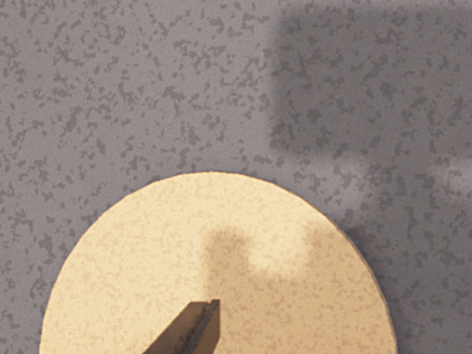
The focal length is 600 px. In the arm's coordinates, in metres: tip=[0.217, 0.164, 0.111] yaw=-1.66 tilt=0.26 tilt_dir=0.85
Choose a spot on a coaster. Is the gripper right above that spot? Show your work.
Coaster: at (242, 257)
Where the gripper would land: (396, 291)
Offset right in the image ≈ -0.042 m
Offset up in the image ≈ 0.007 m
Image right, in the arm's axes = (cos(yaw), sin(yaw)) = (cos(-1.66), sin(-1.66)) = (-0.089, -0.996)
Image up, in the arm's axes = (-sin(yaw), cos(yaw)) = (0.996, -0.089)
Move = offset right * image right + offset up * image up = -0.042 * (-0.089, -0.996) + 0.007 * (0.996, -0.089) = (0.011, 0.041) m
Target = tip + move = (0.217, 0.164) + (0.011, 0.041) = (0.228, 0.205) m
Length of the move = sqrt(0.011^2 + 0.041^2) = 0.042 m
Lined up (within 0.02 m)? 0.042 >= 0.02, so no
